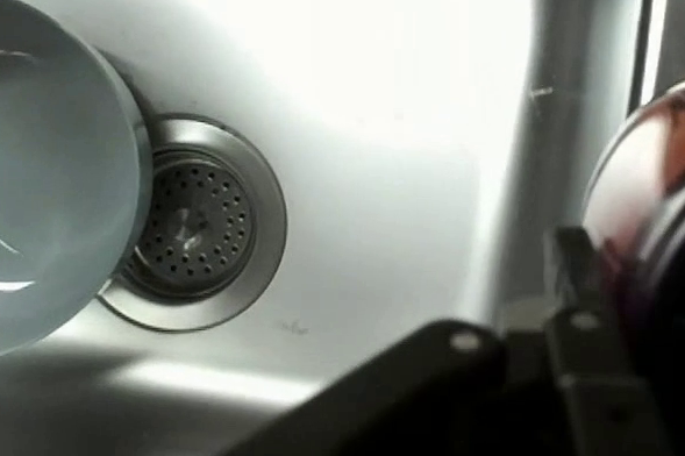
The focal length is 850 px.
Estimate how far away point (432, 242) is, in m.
0.478
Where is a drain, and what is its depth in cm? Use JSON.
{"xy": [201, 263], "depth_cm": 47.8}
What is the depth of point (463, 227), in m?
0.478
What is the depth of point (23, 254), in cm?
47.2
